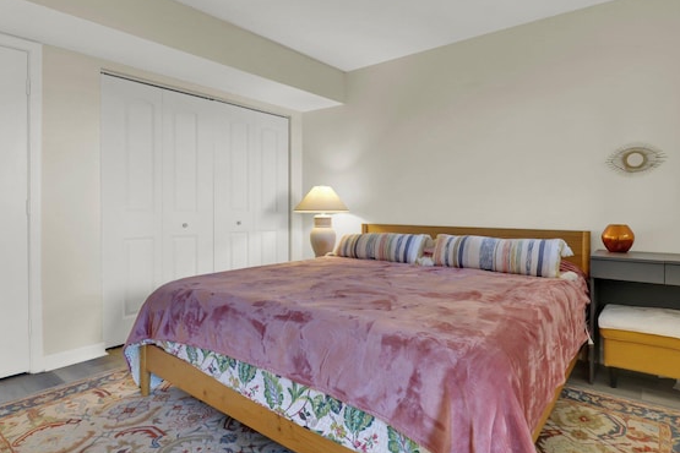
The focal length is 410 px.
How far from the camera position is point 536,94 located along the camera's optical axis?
307cm

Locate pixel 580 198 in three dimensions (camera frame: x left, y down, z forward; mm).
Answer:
(-1715, -197, 2874)

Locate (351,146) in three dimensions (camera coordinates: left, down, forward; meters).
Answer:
(-0.12, -0.82, 4.22)

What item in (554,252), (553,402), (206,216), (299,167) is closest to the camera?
(553,402)

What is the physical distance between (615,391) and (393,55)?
122 inches

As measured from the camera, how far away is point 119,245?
3.24 metres

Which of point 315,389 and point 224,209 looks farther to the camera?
point 224,209

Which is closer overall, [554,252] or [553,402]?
[553,402]

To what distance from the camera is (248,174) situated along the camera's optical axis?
13.5 feet

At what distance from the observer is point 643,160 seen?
2.63 metres

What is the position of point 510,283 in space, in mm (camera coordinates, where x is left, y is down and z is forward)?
(-964, 322, 2292)

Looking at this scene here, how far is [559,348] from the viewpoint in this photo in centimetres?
179

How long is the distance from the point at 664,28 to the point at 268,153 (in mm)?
3361

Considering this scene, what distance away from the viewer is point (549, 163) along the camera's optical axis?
9.87ft

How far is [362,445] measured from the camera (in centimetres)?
136

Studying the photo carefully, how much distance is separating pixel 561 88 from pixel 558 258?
4.29 feet

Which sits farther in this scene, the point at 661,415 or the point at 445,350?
the point at 661,415

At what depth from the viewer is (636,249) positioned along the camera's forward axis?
2.66m

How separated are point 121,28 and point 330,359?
242cm

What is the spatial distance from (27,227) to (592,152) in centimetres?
382

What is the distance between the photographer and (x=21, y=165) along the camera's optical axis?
2.74 meters

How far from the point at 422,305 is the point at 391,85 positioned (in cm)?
273

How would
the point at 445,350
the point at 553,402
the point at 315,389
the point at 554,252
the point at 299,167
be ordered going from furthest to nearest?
the point at 299,167 > the point at 554,252 > the point at 553,402 > the point at 315,389 > the point at 445,350
